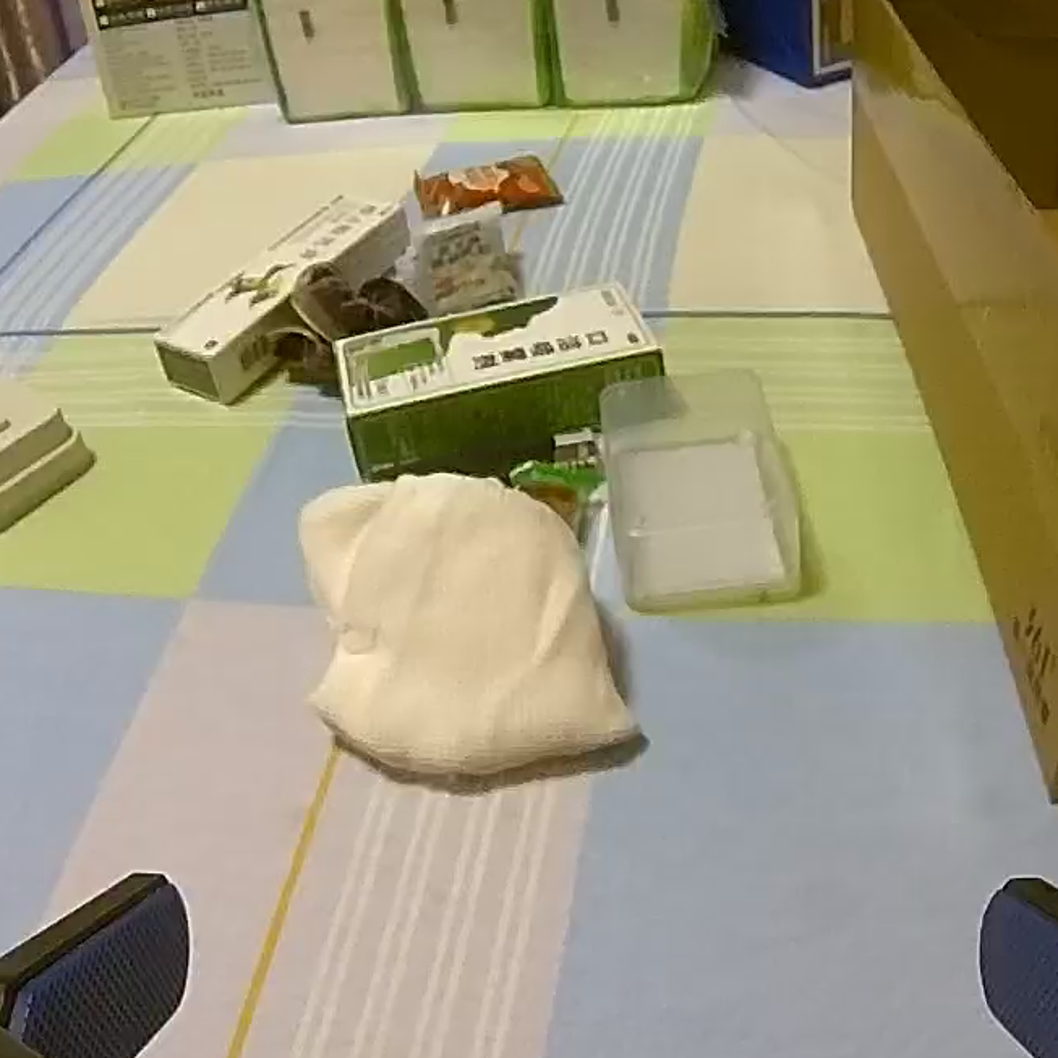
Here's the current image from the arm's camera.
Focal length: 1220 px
> Cropping away the half of the image without the white container @ (700, 494), which half would be kept, left or right?
right
> Which side of the white container @ (700, 494) do I nudge, right or left, so it ends up closer to the middle of the image?
right
